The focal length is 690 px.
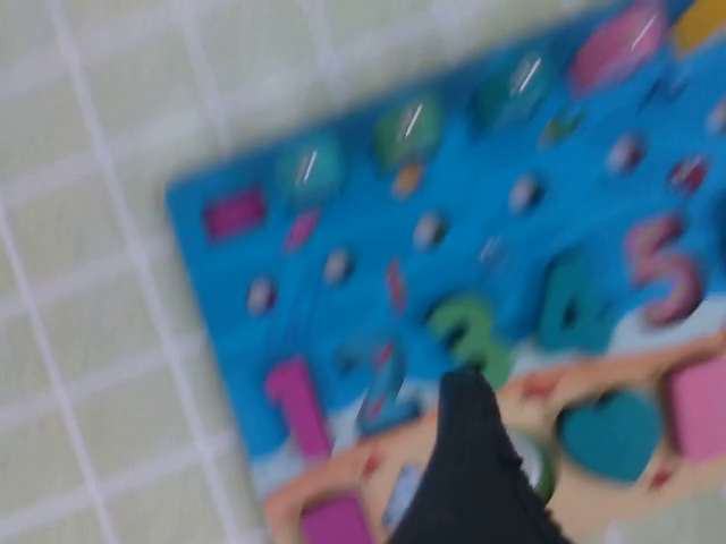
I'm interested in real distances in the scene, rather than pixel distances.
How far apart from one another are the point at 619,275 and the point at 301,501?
15.4 cm

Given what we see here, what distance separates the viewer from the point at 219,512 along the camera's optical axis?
0.932 feet

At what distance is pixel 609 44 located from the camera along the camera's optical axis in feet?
0.78

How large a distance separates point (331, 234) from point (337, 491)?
10.3 centimetres

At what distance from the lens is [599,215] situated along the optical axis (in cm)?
26.9

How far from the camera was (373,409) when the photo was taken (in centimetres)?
27.6

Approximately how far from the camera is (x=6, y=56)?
287mm

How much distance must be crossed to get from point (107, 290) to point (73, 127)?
0.07 m

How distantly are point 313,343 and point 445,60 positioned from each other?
0.404 ft

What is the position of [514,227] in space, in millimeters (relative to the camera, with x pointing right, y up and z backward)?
(58, 20, -270)

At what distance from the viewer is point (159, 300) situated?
0.935ft

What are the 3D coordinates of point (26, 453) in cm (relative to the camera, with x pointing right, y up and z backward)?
(-14.0, -7.3, -28.9)

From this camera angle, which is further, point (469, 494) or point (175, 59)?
point (175, 59)

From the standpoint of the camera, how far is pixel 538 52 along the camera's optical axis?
10.32 inches

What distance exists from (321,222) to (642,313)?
0.13m

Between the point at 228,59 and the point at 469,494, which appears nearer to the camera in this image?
the point at 469,494

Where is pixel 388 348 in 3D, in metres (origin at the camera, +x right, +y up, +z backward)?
(0.009, -0.028, -0.274)

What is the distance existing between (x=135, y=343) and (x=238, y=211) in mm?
71

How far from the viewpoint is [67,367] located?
288 millimetres

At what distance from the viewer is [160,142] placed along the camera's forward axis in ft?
0.93
